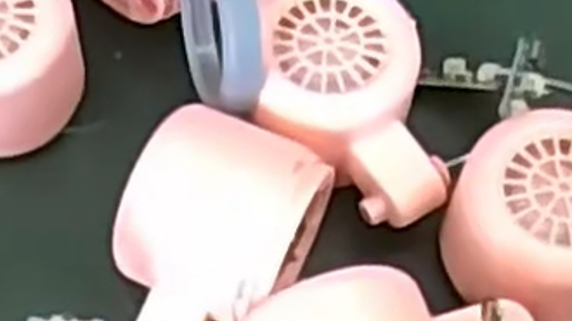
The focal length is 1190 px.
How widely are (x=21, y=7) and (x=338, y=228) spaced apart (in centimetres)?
12.7

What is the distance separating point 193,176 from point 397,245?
8.9cm

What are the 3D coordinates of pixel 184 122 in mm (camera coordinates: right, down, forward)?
(-30, -11, 357)

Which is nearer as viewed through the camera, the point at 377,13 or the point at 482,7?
the point at 377,13

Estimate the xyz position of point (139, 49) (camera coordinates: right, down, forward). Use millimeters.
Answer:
(-52, -40, 425)

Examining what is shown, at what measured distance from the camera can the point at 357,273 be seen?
34.5cm

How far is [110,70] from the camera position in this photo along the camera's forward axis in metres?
0.422

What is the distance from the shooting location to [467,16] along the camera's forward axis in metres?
0.441

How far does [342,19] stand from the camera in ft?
1.247

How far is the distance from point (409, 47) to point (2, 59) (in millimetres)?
128

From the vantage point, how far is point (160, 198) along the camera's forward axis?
13.65 inches

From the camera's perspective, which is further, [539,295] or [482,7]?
[482,7]

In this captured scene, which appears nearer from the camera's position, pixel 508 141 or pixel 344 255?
pixel 508 141

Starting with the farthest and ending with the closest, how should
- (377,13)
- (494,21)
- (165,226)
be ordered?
1. (494,21)
2. (377,13)
3. (165,226)

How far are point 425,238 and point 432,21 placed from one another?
0.086 meters

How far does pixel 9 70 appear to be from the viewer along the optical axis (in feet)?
1.208

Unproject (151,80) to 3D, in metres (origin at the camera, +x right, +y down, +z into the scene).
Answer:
(-0.047, -0.028, 0.418)

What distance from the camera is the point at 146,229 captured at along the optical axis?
0.349 meters

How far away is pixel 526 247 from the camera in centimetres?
35.1

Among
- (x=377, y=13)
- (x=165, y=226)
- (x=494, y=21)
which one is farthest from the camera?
(x=494, y=21)

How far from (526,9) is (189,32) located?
130 millimetres

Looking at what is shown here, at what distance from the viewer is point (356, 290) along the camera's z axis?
1.124 feet
